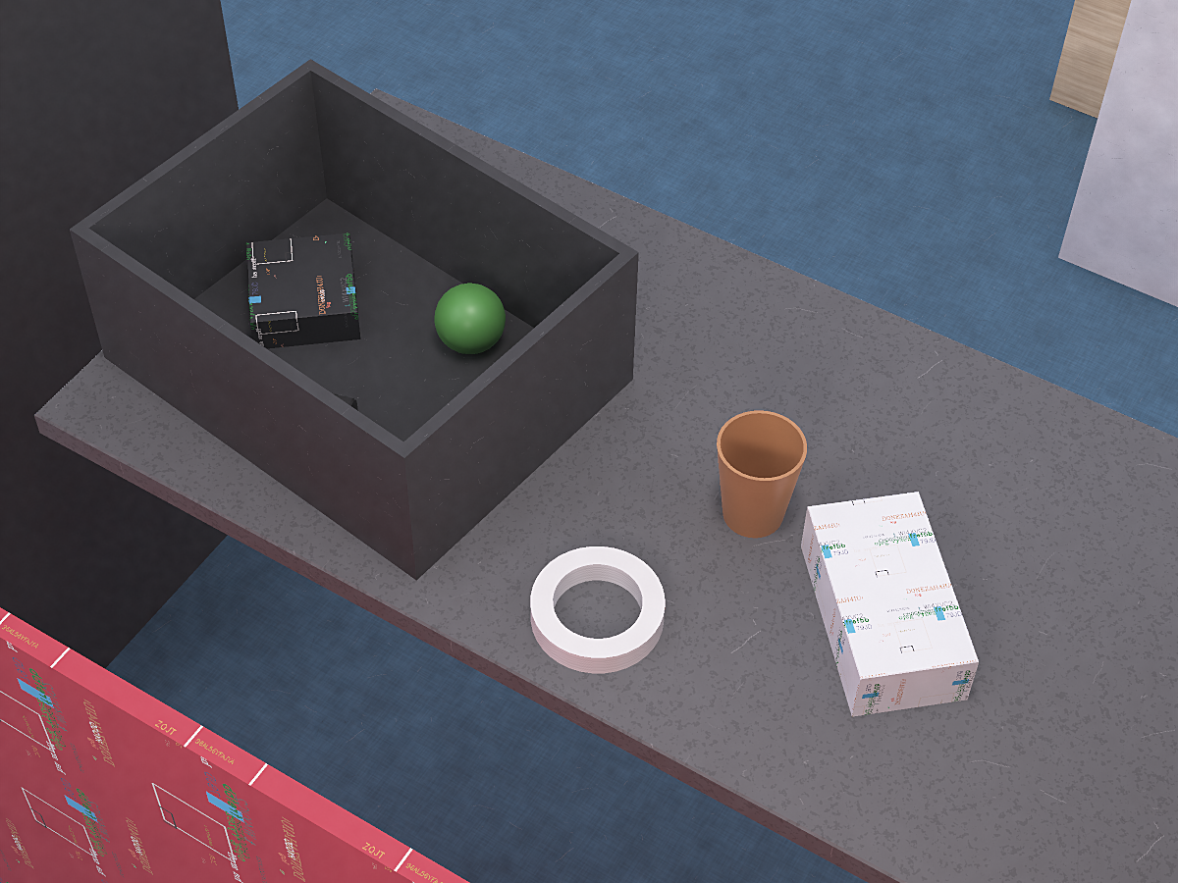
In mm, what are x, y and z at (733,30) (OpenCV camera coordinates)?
(253, -717, 3393)

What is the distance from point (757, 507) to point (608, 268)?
9.60 inches

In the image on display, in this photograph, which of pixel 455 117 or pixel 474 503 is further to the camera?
pixel 455 117

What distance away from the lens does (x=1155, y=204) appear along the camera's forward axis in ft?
9.43

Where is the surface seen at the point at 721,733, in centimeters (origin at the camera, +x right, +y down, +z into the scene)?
(10.8, 23.9, 159.0)

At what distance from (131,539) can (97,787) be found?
0.93 m

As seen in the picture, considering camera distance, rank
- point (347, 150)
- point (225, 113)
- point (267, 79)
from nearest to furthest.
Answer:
point (347, 150) < point (225, 113) < point (267, 79)

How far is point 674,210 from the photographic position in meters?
3.11

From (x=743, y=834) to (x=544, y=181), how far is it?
0.90 metres

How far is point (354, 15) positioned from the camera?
3407 millimetres

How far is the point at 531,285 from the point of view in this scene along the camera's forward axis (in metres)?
1.82

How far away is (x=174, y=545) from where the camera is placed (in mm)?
2577

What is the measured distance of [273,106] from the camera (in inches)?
71.94

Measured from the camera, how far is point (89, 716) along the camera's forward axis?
1461mm

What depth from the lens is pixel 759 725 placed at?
1595mm

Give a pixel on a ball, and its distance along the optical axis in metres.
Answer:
(469,318), 1.794 metres

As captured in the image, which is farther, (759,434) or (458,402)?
(759,434)

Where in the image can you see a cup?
[758, 456]

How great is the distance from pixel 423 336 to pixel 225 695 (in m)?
0.86
